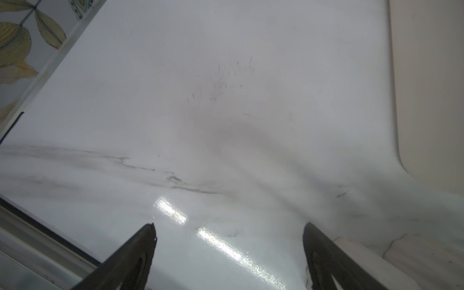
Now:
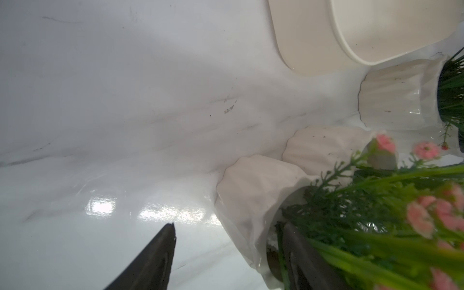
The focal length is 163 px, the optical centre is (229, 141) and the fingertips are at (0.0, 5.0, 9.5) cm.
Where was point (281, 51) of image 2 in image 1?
[404, 157]
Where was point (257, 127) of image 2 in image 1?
[364, 218]
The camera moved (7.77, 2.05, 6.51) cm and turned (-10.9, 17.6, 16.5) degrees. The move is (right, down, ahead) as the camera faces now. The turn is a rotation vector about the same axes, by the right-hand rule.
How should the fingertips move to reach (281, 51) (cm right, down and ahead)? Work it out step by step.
In image 1: (404, 157)
Lens distortion: small, but non-square pixels can throw off triangulation
Depth ≈ 18.7 cm
Right of the camera ≈ 6.0 cm
Down from the camera ≈ -9.7 cm
Offset = (right, down, depth) − fingertips = (6.0, -9.7, 18.7) − (0.0, 5.0, 9.5) = (6.0, -14.7, 9.2) cm
Would the fingertips close on that exact spot? no
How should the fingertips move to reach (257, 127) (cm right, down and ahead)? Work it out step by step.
In image 1: (364, 218)
Lens distortion: small
Without the rotation = (364, 218) rotated by (10.9, -17.6, -16.5) degrees = (300, 148)
Shift in x = 300 − 257 = 43 px
Pixels from centre = 300 − 229 = 71 px
Depth = (focal length × move right − pixels from centre × move ahead) ÷ shift = (163 × 7.77 − 71 × 6.51) ÷ 43 = (1266.51 − 462.21) ÷ 43 = 804.3 ÷ 43 = 18.7 cm
Right of the camera = (x − centre x) × depth ÷ focal length = (257 − 229) × 18.7 ÷ 163 = 3.2 cm
Down from the camera = (y − centre y) × depth ÷ focal length = (127 − 141) × 18.7 ÷ 163 = -1.6 cm
Offset = (right, down, depth) − fingertips = (3.2, -1.6, 18.7) − (0.0, 5.0, 9.5) = (3.2, -6.6, 9.2) cm
Would the fingertips close on that exact spot? no
